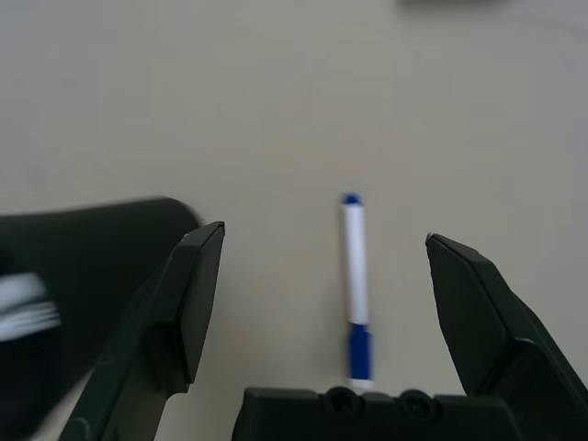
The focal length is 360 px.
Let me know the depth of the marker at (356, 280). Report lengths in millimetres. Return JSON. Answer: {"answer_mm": 206}
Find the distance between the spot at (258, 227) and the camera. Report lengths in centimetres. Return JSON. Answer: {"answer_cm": 22.1}
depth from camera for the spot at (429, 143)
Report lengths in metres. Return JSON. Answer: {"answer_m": 0.187}
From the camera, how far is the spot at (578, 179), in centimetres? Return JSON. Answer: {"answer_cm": 17.3}
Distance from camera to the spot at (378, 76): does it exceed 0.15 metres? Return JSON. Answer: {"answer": true}
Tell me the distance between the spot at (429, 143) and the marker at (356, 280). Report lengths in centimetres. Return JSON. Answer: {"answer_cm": 8.4}
